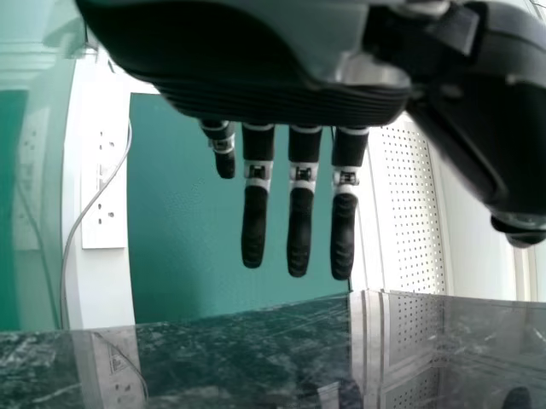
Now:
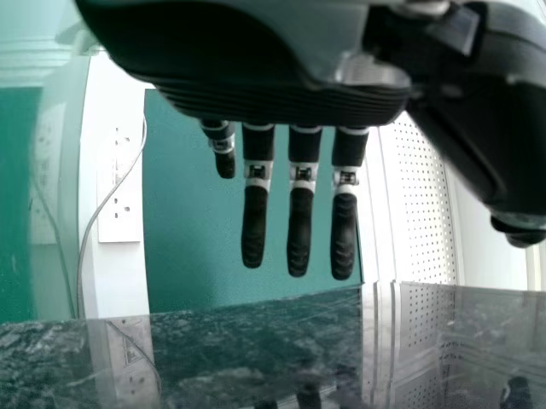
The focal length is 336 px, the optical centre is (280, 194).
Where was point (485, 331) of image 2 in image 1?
[468, 348]
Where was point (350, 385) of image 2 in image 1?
[319, 408]
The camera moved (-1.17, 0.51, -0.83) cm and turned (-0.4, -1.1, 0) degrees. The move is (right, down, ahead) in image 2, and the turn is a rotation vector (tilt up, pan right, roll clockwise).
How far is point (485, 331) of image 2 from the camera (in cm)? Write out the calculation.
In image 1: (468, 348)
Lens distortion: too large to triangulate
Estimated depth: about 17.1 cm
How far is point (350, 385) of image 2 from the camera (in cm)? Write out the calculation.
In image 1: (319, 408)
Lens distortion: too large to triangulate
Estimated depth: about 13.0 cm
